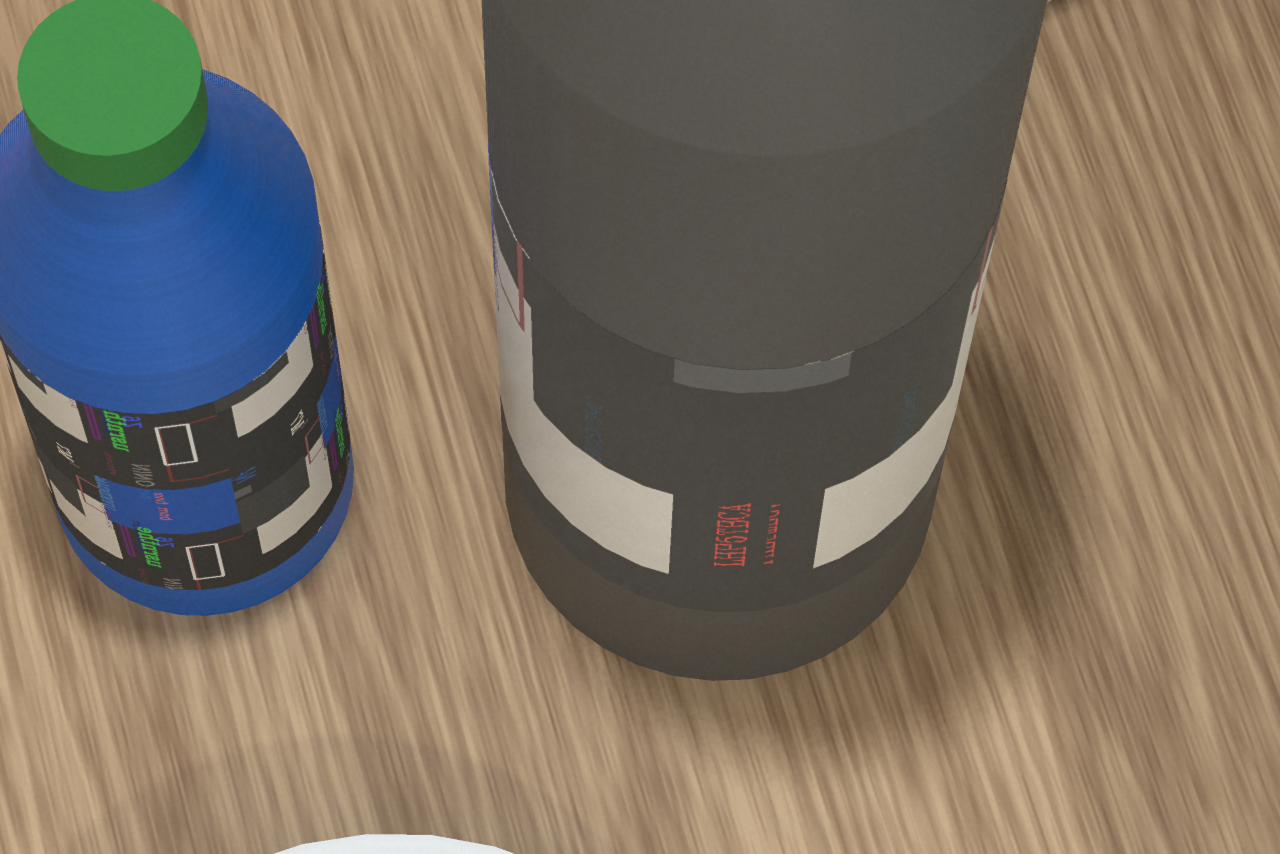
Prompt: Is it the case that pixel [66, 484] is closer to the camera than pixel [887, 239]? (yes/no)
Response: No.

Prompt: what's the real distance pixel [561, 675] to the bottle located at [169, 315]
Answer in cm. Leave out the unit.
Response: 14.9

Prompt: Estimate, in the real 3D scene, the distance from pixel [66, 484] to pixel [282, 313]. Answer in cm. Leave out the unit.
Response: 8.2

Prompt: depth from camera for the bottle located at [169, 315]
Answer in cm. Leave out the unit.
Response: 66.7

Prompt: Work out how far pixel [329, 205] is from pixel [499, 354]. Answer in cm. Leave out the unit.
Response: 11.1

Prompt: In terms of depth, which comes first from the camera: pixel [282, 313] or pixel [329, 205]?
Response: pixel [282, 313]

